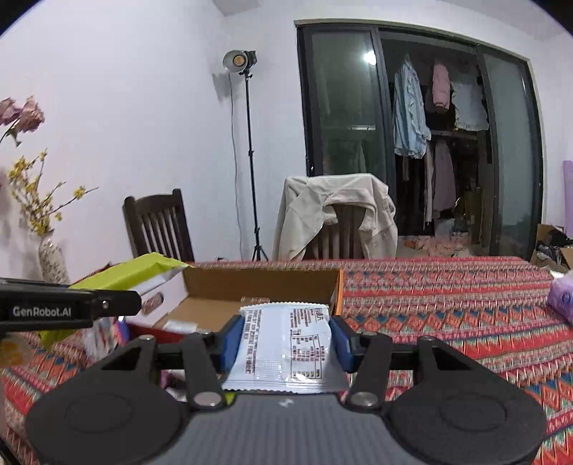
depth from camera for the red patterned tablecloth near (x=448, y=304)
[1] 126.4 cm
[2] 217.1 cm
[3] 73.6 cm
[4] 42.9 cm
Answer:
[4] 42.9 cm
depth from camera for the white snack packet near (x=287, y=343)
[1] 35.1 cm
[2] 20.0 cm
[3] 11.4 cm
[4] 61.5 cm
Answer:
[3] 11.4 cm
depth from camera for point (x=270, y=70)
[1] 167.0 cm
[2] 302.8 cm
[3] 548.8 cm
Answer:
[1] 167.0 cm
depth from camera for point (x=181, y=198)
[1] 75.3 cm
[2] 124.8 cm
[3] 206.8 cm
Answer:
[2] 124.8 cm
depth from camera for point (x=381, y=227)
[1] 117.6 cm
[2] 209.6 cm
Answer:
[1] 117.6 cm
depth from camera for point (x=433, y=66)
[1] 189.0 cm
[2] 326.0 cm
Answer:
[1] 189.0 cm
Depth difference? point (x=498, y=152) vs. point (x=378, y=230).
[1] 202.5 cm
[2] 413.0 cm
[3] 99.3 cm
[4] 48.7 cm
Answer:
[4] 48.7 cm
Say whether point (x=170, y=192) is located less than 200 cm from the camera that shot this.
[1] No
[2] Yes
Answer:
[2] Yes
